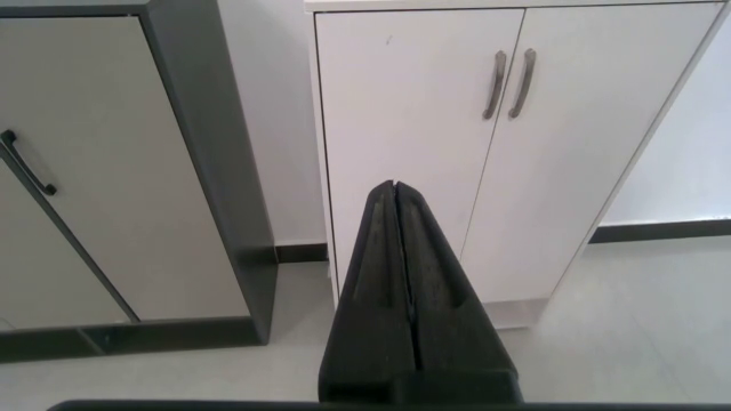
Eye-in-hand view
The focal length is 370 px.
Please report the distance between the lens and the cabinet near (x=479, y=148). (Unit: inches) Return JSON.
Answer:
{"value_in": 21.3}
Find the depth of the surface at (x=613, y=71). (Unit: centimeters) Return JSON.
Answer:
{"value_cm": 47.5}
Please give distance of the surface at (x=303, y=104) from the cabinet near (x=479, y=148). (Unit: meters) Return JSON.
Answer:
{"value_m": 0.381}
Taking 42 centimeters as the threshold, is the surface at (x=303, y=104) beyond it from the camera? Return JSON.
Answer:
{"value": true}
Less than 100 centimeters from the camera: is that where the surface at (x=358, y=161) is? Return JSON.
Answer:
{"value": true}
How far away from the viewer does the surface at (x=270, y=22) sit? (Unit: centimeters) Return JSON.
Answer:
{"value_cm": 64.8}
